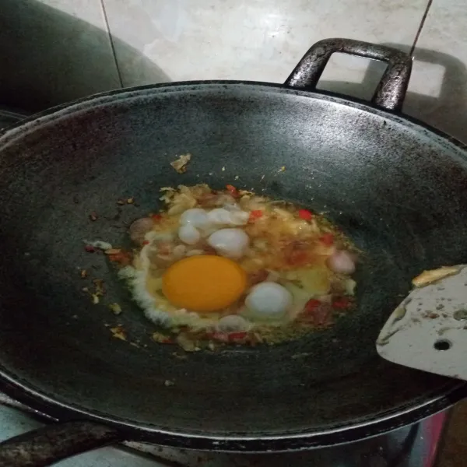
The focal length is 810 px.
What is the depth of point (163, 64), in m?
0.535
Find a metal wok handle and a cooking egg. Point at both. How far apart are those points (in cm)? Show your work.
Metal wok handle: pixel (363, 50), depth ≈ 44.6 cm
Cooking egg: pixel (204, 282), depth ≈ 43.8 cm
Gap across the image ≈ 15.5 cm
Depth gap = 44.6 - 43.8 = 0.8 cm
Distance = √(gap across the image² + depth gap²) = √(15.5² + 0.8²) = 15.5 cm
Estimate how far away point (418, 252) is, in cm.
43.3
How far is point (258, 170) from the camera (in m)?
0.497
